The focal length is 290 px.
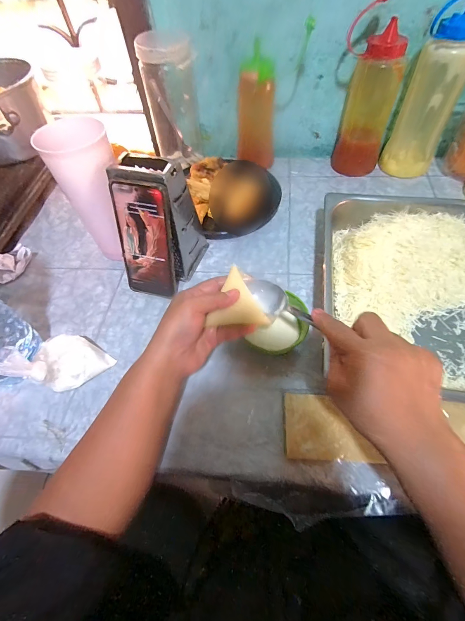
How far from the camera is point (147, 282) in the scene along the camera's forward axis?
17.59 inches

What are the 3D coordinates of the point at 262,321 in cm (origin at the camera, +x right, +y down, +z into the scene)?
(3.3, 1.2, 33.2)

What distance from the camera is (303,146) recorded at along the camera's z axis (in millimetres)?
625

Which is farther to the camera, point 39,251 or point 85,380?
point 39,251

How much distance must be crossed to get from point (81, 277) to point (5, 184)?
0.678ft

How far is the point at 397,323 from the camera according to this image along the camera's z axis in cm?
39.6

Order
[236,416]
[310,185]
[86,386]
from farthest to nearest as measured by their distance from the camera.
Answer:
[310,185] > [86,386] > [236,416]

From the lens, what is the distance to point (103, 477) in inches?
10.83

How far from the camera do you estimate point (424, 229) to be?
42.3 cm

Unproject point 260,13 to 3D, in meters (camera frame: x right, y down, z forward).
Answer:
(0.045, -0.477, 0.474)

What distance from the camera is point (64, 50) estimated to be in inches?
20.98

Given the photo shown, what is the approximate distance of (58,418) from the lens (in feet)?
1.202

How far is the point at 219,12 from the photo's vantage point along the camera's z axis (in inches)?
18.79

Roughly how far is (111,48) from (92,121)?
0.348 metres

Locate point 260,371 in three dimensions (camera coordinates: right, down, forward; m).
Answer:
(0.036, 0.078, 0.376)

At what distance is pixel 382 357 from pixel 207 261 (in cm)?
32.8

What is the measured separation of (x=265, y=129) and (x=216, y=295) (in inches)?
16.52

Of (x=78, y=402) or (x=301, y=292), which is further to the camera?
(x=301, y=292)

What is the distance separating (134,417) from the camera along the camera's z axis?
29.0 cm

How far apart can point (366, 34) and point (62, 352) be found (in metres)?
0.663

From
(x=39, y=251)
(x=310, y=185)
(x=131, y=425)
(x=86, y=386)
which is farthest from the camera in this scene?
(x=310, y=185)

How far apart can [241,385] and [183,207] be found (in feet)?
0.820

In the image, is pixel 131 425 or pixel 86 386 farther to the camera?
pixel 86 386
